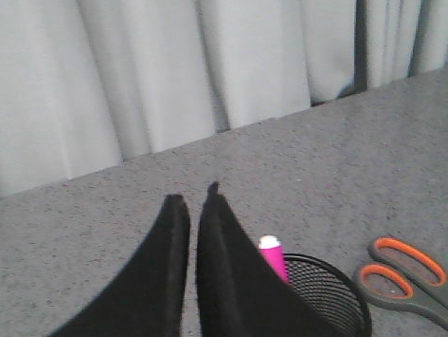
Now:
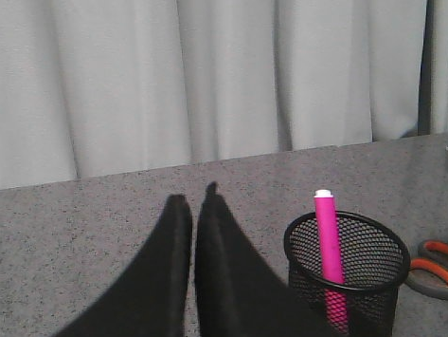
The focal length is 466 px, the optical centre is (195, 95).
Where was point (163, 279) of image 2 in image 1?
on the gripper
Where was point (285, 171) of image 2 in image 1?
[225, 159]
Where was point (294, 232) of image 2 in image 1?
hidden
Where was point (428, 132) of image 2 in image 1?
[365, 86]
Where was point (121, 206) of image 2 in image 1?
[46, 235]
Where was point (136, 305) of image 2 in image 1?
on the gripper
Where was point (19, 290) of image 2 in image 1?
out of view
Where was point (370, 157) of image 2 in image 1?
[311, 128]
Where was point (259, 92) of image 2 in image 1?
[189, 77]
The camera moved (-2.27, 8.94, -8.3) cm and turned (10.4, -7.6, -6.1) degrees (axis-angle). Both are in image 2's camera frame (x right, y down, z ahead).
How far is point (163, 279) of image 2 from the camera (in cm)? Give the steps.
In image 1: it moves with the camera, so can't triangulate
Depth ≈ 7.5 cm
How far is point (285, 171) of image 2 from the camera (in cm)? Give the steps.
In image 1: (225, 159)
Lens distortion: small
With the camera's turn undone = (225, 159) rotated by (-10.4, 7.6, 6.1) degrees = (279, 257)
Parallax in y = 257 - 171 = 86 px
Pixels from centre = 257 - 95 = 162 px
Depth = (focal length × move down - pixels from centre × move ahead) / parallax = (466 × 8.94 - 162 × (-8.3)) / 86 = (4166.04 - (-1344.6)) / 86 = 5510.64 / 86 = 64.1 cm
